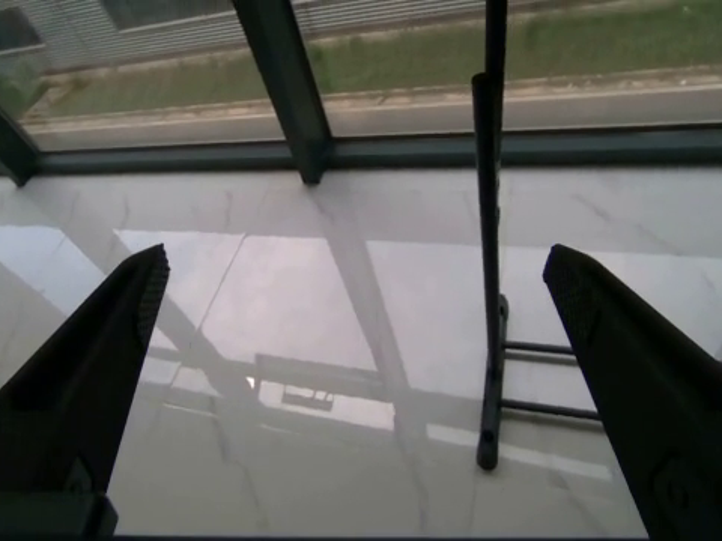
Pixel column 122, row 140 lies at roughly 1.94 metres from the camera.
The camera is separated from pixel column 226, row 123 by 1.75 metres.
The straight-line distance between pixel column 509, row 385 and pixel column 193, row 260 is 1.01 metres.
Measured from the camera, pixel column 509, row 385 is 1.13 metres away.
By my estimate, pixel column 441, row 435 is 1.08 metres from the camera.
Looking at pixel column 217, row 495 and pixel column 321, row 69, what sits nearer the lens is pixel column 217, row 495.
